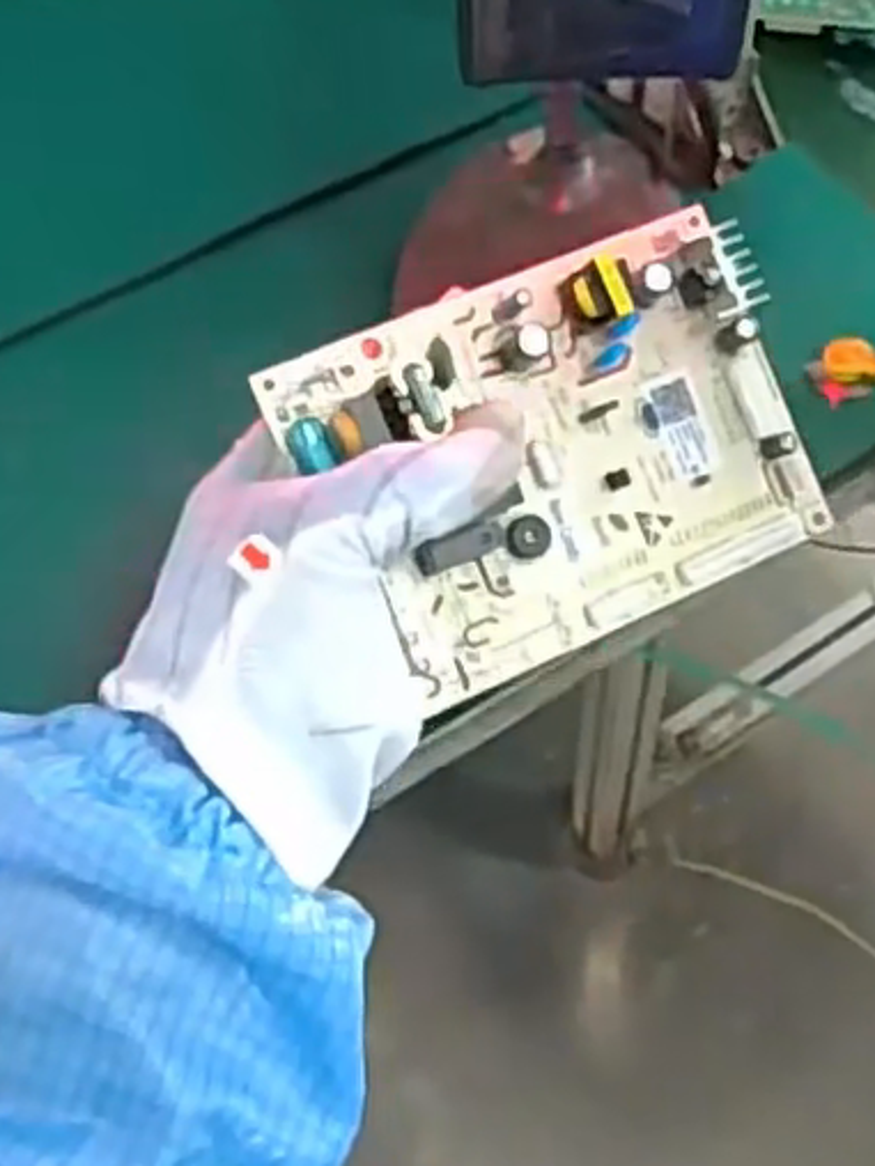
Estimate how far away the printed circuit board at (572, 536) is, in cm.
37.2
